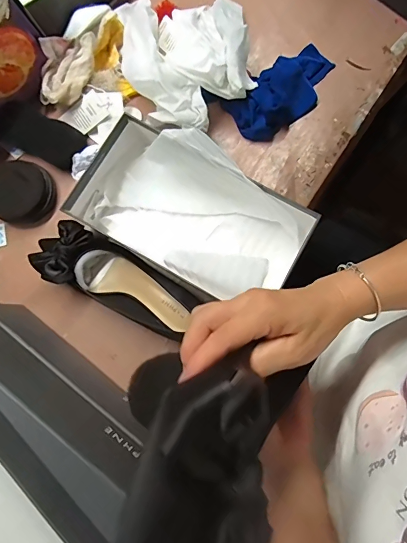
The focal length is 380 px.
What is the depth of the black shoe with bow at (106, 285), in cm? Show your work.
Edges: (40, 239), (186, 322)
True span ~ 22.7 cm
Span in pixels = sqrt((186 - 40)**2 + (322 - 239)**2) = 168 px
Depth = focal length * true span / span in pixels = 380 * 22.7 / 168 = 51.3 cm
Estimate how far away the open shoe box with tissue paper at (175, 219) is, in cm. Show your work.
Edges: (97, 153), (290, 275)
True span ~ 30.9 cm
Span in pixels = sqrt((290 - 97)**2 + (275 - 153)**2) = 228 px
Depth = focal length * true span / span in pixels = 380 * 30.9 / 228 = 51.5 cm
